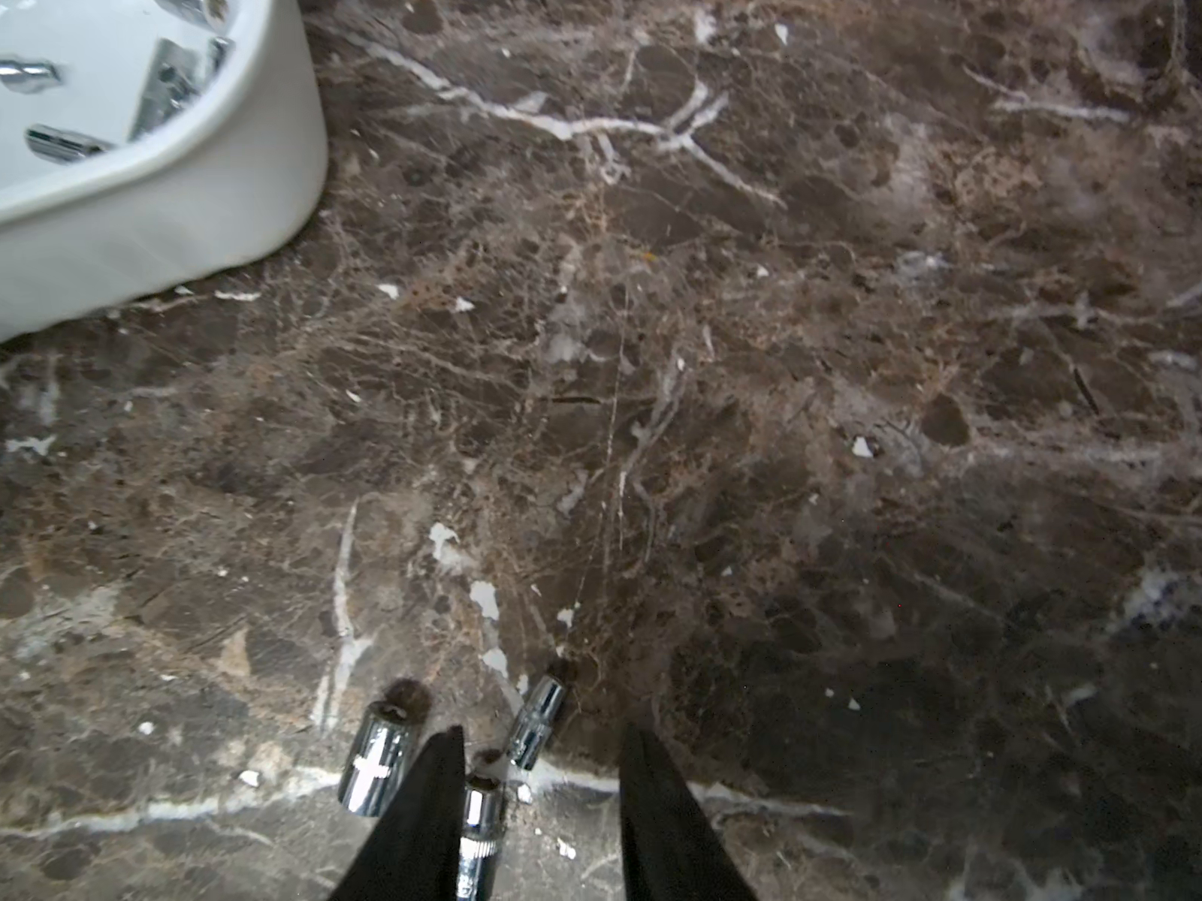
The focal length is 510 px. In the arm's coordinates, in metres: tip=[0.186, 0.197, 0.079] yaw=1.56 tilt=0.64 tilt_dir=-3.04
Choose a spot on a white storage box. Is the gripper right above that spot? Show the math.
White storage box: at (134, 227)
Going straight down, the gripper lands at: (557, 665)
Offset right in the picture ~ -0.122 m
Offset up in the picture ~ 0.123 m
Picture right, in the arm's axes = (cos(yaw), sin(yaw)) = (cos(1.56), sin(1.56)) = (0.011, 1.000)
Picture up, in the arm's axes = (-sin(yaw), cos(yaw)) = (-1.000, 0.011)
Move = offset right * picture right + offset up * picture up = -0.122 * (0.011, 1.000) + 0.123 * (-1.000, 0.011) = (-0.124, -0.121) m
New position = tip + move = (0.186, 0.197) + (-0.124, -0.121) = (0.062, 0.076) m
Distance to move = sqrt((-0.124)**2 + (-0.121)**2) = 0.173 m
Lined up (within 0.02 m)? 0.173 >= 0.02, so no
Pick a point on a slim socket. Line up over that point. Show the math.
Slim socket: at (536, 722)
Going straight down, the gripper lands at: (557, 665)
Offset right in the picture ~ -0.006 m
Offset up in the picture ~ -0.014 m
Picture right, in the arm's axes = (cos(yaw), sin(yaw)) = (cos(1.56), sin(1.56)) = (0.011, 1.000)
Picture up, in the arm's axes = (-sin(yaw), cos(yaw)) = (-1.000, 0.011)
Move = offset right * picture right + offset up * picture up = -0.006 * (0.011, 1.000) + (-0.014) * (-1.000, 0.011) = (0.014, -0.006) m
New position = tip + move = (0.186, 0.197) + (0.014, -0.006) = (0.200, 0.191) m
Distance to move = sqrt(0.014**2 + (-0.006)**2) = 0.015 m
Lined up already (within 0.02 m)? 0.015 < 0.02, so yes
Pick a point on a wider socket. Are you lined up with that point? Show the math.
Wider socket: at (379, 756)
Going straight down, the gripper lands at: (557, 665)
Offset right in the picture ~ -0.052 m
Offset up in the picture ~ -0.022 m
Picture right, in the arm's axes = (cos(yaw), sin(yaw)) = (cos(1.56), sin(1.56)) = (0.011, 1.000)
Picture up, in the arm's axes = (-sin(yaw), cos(yaw)) = (-1.000, 0.011)
Move = offset right * picture right + offset up * picture up = -0.052 * (0.011, 1.000) + (-0.022) * (-1.000, 0.011) = (0.021, -0.052) m
New position = tip + move = (0.186, 0.197) + (0.021, -0.052) = (0.207, 0.145) m
Distance to move = sqrt(0.021**2 + (-0.052)**2) = 0.056 m
Lined up (within 0.02 m)? 0.056 >= 0.02, so no
